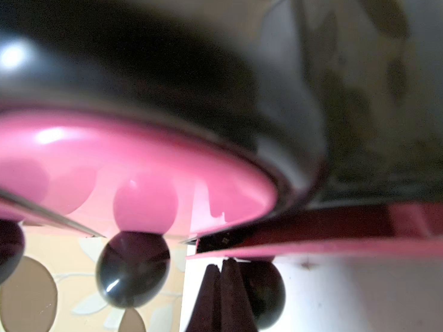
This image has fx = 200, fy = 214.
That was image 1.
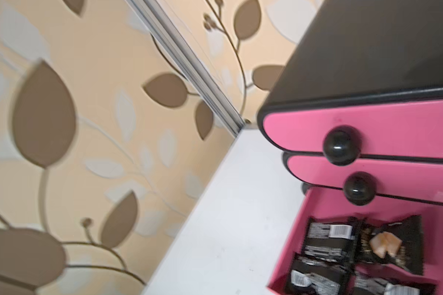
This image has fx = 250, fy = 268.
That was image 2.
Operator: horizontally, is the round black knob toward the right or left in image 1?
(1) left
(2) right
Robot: 1
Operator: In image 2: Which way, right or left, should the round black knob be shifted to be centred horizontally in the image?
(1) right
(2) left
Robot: 2
